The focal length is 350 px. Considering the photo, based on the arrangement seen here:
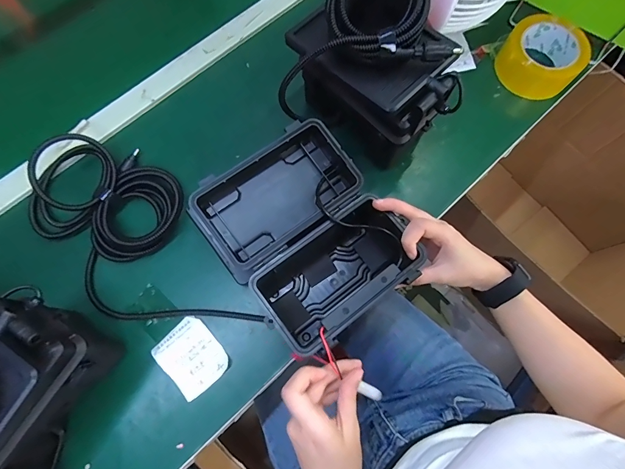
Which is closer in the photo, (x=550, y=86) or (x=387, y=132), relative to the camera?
(x=387, y=132)

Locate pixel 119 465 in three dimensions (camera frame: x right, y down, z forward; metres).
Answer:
(-0.213, 0.255, 0.387)

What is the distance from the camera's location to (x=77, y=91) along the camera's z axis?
989 millimetres

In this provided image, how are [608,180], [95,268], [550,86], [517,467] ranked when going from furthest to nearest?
[608,180] → [550,86] → [95,268] → [517,467]

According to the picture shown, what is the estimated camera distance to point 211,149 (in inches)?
19.64

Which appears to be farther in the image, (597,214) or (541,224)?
(541,224)

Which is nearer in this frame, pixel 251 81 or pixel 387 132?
pixel 387 132

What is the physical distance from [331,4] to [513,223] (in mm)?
1178

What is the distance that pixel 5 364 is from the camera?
0.939ft

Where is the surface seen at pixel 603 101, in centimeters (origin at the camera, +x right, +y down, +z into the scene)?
(70.7, -32.4, 85.3)

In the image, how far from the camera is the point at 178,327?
0.425 metres

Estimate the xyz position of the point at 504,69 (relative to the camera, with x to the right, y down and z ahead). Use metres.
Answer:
(0.281, -0.241, 0.513)

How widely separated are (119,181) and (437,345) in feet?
1.750

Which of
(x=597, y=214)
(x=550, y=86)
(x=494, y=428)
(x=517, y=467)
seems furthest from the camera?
(x=597, y=214)

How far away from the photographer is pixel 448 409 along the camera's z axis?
0.460 metres

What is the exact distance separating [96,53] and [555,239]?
1.543m

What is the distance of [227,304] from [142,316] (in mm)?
104

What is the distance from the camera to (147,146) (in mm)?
489

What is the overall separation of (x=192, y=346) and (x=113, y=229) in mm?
178

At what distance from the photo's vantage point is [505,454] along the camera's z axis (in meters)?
0.248

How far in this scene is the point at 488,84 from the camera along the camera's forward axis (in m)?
0.532

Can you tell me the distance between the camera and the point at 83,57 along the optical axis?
97.1cm

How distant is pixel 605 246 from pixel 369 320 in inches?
36.93
